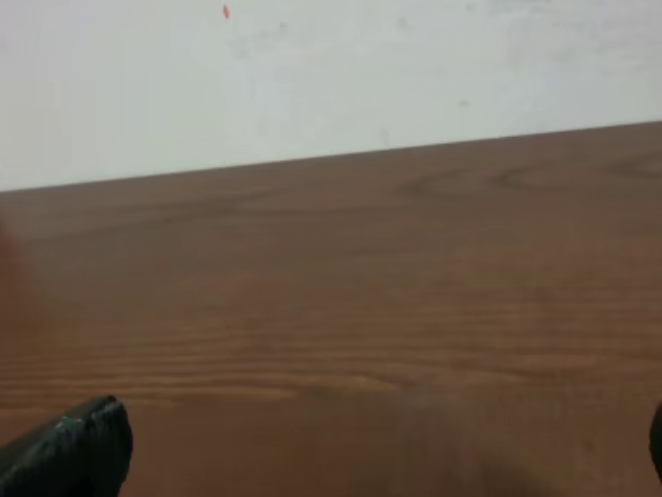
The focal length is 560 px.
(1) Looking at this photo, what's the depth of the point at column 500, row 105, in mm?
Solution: 580 mm
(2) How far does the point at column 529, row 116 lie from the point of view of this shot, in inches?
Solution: 22.9 in
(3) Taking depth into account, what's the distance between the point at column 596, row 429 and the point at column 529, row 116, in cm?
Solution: 39.8 cm
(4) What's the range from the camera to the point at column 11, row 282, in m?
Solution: 0.525 m
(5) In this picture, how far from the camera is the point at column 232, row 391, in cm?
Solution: 35.2 cm
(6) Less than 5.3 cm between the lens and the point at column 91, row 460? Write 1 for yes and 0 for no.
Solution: 0
